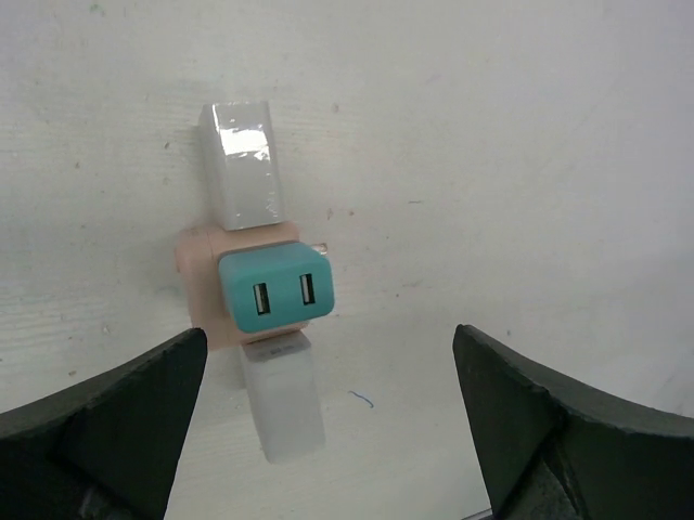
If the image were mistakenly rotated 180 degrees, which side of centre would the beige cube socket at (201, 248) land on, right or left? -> Right.
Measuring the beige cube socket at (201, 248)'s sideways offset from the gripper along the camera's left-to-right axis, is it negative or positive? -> Negative.
